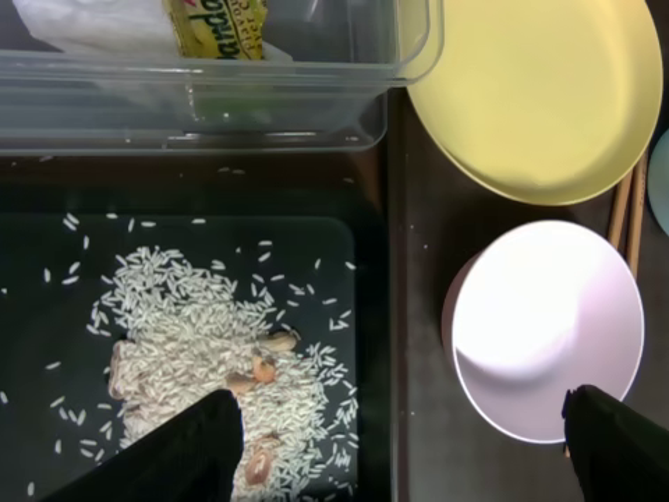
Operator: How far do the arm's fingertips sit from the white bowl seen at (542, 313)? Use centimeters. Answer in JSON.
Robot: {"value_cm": 21.6}
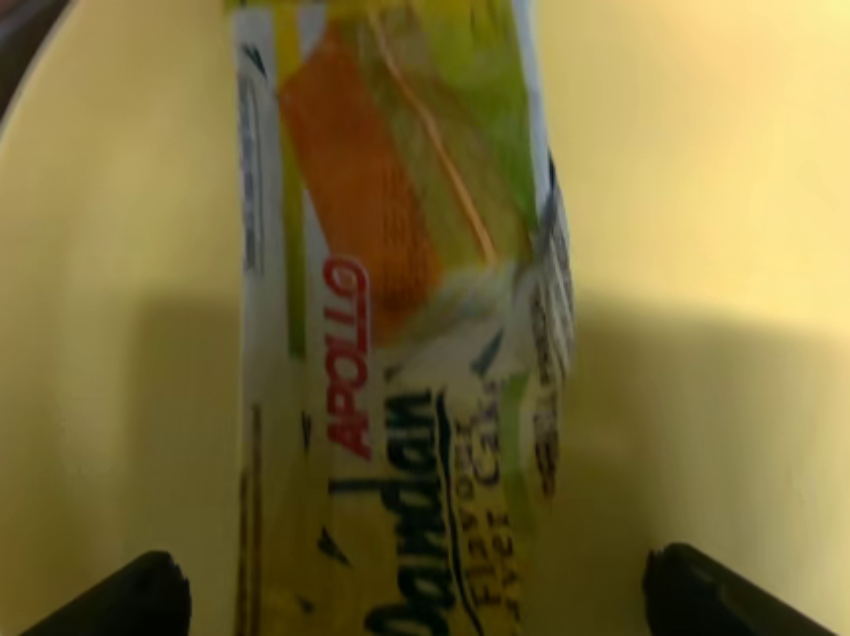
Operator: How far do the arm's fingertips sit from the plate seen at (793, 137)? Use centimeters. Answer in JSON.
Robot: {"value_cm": 9.3}
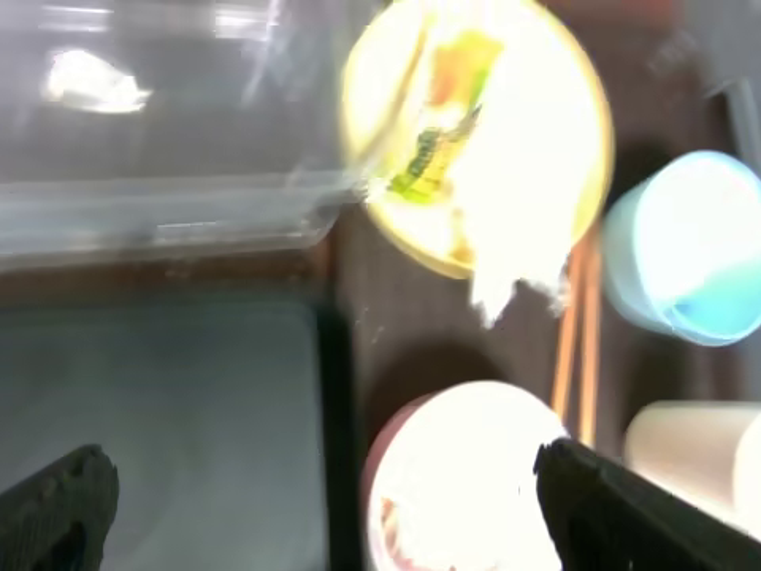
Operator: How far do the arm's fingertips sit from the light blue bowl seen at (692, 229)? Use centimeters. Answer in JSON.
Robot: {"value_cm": 38.9}
